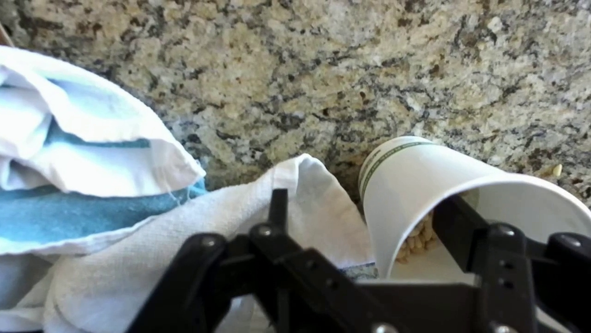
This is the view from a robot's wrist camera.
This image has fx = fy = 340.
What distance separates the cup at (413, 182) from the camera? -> Approximately 0.140 m.
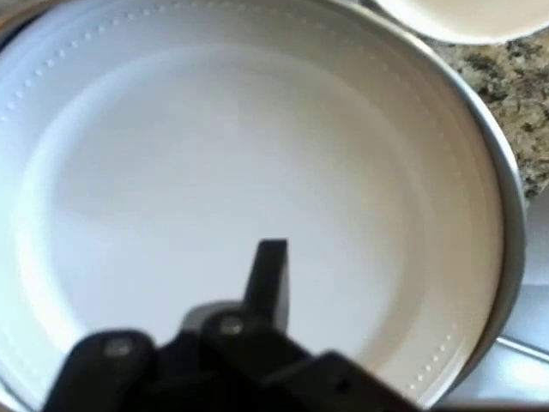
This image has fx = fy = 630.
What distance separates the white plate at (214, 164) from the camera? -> Approximately 0.206 m.
